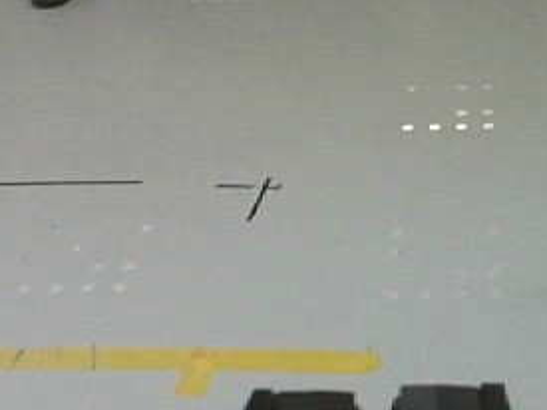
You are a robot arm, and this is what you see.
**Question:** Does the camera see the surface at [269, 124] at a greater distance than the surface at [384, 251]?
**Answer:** yes

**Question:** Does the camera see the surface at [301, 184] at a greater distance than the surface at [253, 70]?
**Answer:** no

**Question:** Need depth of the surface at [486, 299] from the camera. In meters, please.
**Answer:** 1.45 m

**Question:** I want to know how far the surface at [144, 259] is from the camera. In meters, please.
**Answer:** 1.66 m

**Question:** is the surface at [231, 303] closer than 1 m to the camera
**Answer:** no

